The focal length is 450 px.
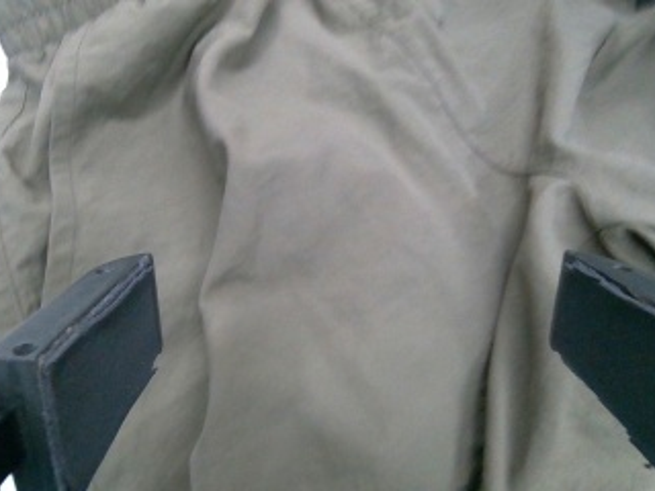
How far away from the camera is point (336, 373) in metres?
0.171

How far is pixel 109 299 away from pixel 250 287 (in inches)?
4.04

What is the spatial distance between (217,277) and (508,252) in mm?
135

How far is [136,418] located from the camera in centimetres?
15.0

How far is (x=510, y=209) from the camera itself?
0.742ft

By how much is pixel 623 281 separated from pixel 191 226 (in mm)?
153

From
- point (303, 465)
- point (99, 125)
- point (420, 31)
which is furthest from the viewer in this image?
point (420, 31)

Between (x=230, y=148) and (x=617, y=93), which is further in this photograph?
(x=617, y=93)

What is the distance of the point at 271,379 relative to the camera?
16.5 cm

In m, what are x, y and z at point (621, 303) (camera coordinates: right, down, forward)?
(0.051, 0.010, 0.078)

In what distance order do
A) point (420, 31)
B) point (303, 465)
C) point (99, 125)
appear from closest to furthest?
point (303, 465) < point (99, 125) < point (420, 31)

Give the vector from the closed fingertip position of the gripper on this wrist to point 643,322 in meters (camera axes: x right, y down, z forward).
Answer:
(0.046, 0.005, -0.040)

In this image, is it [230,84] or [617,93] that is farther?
[617,93]

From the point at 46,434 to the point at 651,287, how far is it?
0.099 m

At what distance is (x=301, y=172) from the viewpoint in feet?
0.688

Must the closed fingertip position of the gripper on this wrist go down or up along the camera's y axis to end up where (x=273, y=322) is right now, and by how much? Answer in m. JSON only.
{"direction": "down", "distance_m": 0.023}

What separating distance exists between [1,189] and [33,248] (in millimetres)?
32

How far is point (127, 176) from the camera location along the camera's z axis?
0.190 meters

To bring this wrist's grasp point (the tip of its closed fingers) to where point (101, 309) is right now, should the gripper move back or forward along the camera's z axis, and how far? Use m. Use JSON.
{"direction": "back", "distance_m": 0.039}

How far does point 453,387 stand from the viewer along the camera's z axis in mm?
179

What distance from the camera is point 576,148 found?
0.193 meters

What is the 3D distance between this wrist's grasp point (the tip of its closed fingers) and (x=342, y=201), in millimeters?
98

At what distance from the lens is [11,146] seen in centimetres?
18.5

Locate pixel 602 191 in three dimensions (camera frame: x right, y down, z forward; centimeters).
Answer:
(10.8, -2.1, 17.8)

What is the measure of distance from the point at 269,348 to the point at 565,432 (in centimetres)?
12.1

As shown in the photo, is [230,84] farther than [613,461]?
Yes

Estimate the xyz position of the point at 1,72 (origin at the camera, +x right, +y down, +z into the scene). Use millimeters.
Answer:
(-153, -81, 200)
